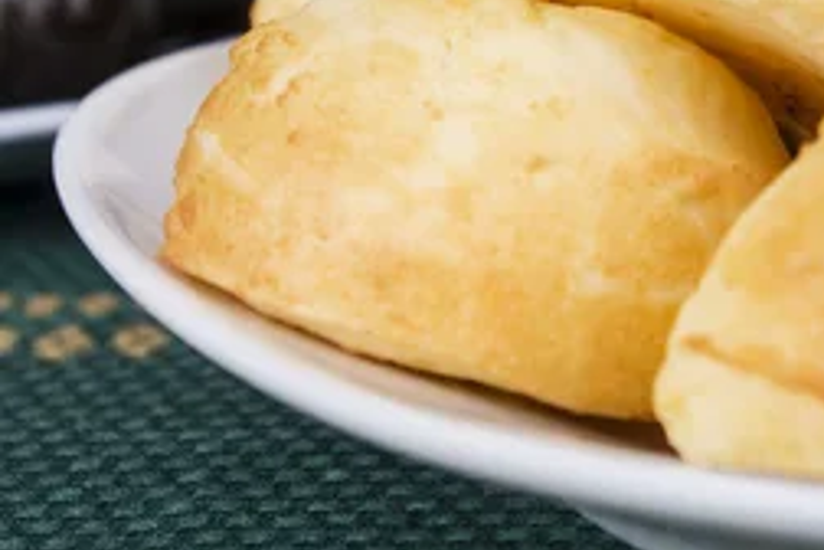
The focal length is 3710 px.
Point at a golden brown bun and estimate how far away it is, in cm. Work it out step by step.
Pixel: (472, 181)
Edges: (184, 148), (740, 207)
Span in pixels = sqrt((740 - 184)^2 + (207 - 148)^2) = 559 px
Actual span ≈ 4.9 cm
Depth = focal length * actual span / span in pixels = 3710 * 4.9 / 559 = 32.5 cm
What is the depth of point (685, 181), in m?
0.322
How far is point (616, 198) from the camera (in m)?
0.321
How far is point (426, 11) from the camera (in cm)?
33.0
